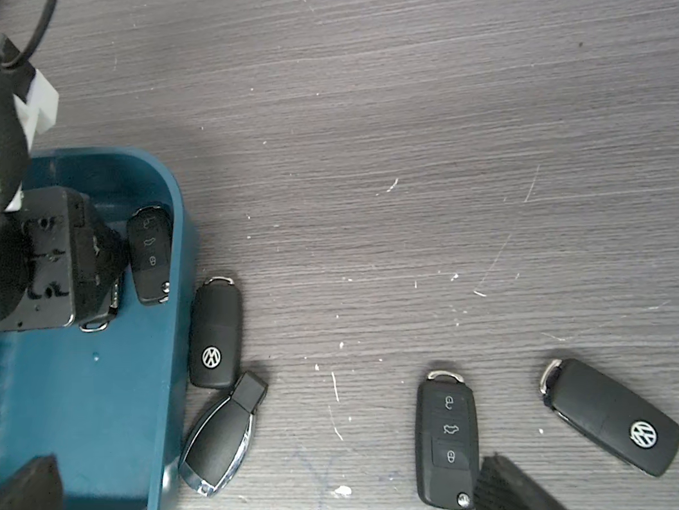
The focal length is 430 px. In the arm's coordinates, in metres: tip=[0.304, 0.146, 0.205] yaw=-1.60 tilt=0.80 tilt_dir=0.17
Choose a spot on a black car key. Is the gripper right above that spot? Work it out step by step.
Black car key: at (589, 399)
Going straight down, the gripper lands at: (345, 414)
Error right in the picture ≈ 0.138 m
Error up in the picture ≈ 0.010 m
Picture right, in the arm's axes = (cos(yaw), sin(yaw)) = (cos(-1.60), sin(-1.60)) = (-0.029, -1.000)
Picture up, in the arm's axes = (-sin(yaw), cos(yaw)) = (1.000, -0.029)
Move = error right · picture right + error up · picture up = 0.138 · (-0.029, -1.000) + 0.010 · (1.000, -0.029) = (0.006, -0.138) m
Target = tip + move = (0.304, 0.146) + (0.006, -0.138) = (0.310, 0.008) m
Distance to move = √(0.006² + (-0.138)²) = 0.138 m
Lined up (within 0.02 m)? 0.138 ≥ 0.02, so no
